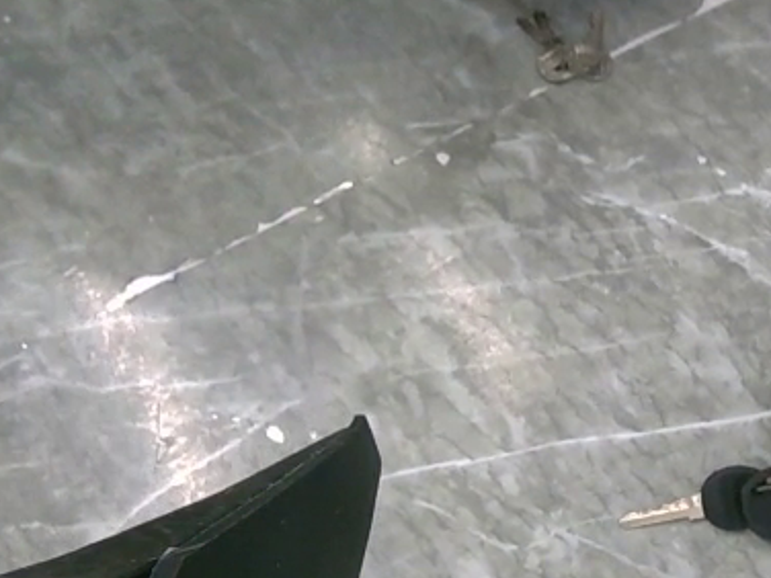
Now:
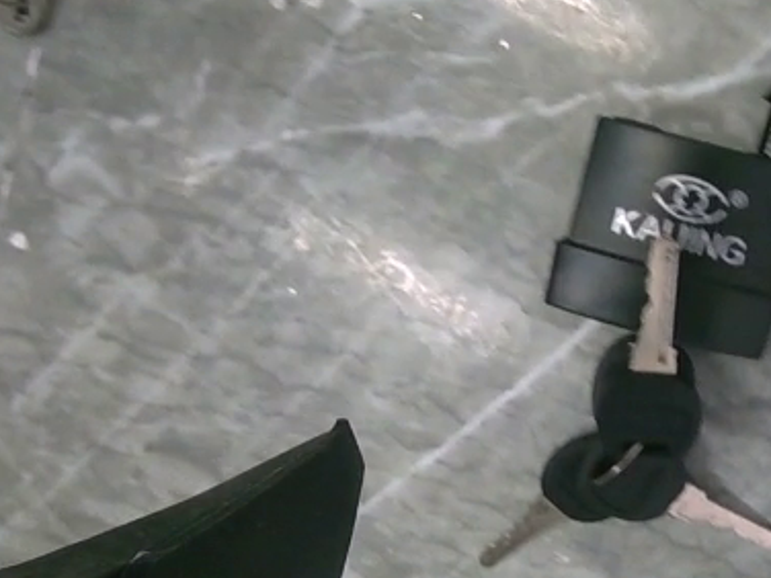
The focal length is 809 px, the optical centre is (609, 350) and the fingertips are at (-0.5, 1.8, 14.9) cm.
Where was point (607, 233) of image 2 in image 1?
out of view
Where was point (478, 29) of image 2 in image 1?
out of view
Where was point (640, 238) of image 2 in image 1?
out of view
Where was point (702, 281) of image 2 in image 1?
out of view
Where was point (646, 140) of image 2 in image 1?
out of view
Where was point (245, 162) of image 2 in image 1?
[627, 212]
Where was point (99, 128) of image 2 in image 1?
[550, 142]
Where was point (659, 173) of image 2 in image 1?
out of view
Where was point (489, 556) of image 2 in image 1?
[626, 521]
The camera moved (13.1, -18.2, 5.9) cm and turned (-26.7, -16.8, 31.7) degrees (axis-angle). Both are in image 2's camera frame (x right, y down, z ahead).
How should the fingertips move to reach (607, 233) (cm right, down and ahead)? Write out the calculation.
Same point in image 1: out of view, so can't triangulate
Estimated depth: about 19.3 cm
Right of the camera = (x - centre x) * depth / focal length = (607 - 609) * 19.3 / 809 = 0.0 cm
Down from the camera = (y - centre y) * depth / focal length = (233 - 350) * 19.3 / 809 = -2.8 cm
From the fingertips = (right, down, depth) - fingertips = (0.0, -2.8, 19.3) - (-0.5, 1.8, 14.9) = (0.5, -4.6, 4.4) cm
Is that point where the fingertips would close? no
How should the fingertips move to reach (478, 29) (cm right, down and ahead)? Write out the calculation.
Same point in image 1: out of view, so can't triangulate
Estimated depth: about 21.3 cm
Right of the camera = (x - centre x) * depth / focal length = (478 - 609) * 21.3 / 809 = -3.4 cm
Down from the camera = (y - centre y) * depth / focal length = (29 - 350) * 21.3 / 809 = -8.5 cm
From the fingertips = (right, down, depth) - fingertips = (-3.4, -8.5, 21.3) - (-0.5, 1.8, 14.9) = (-2.9, -10.3, 6.4) cm
Is that point where the fingertips would close? no
